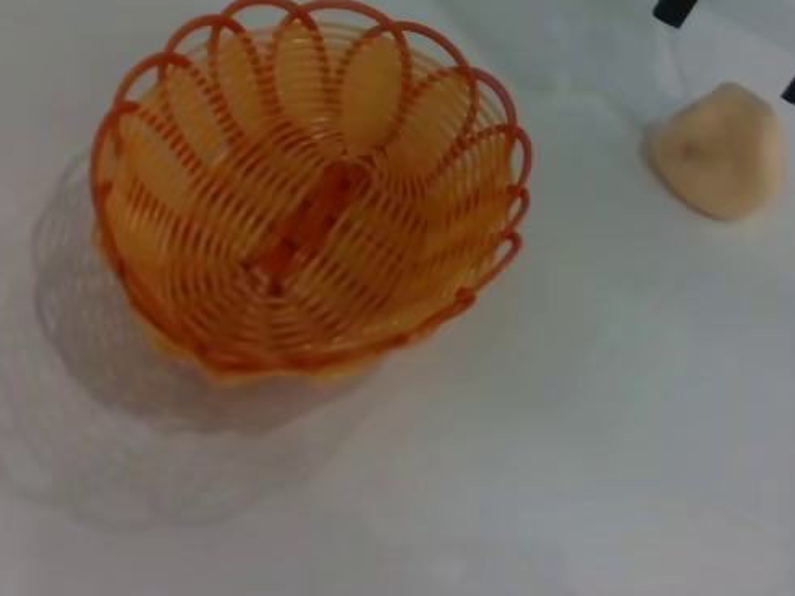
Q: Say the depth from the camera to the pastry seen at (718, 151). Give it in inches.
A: 17.1
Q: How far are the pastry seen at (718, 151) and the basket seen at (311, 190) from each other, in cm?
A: 19.2
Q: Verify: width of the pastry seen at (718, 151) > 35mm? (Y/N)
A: Y
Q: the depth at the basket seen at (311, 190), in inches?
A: 14.0
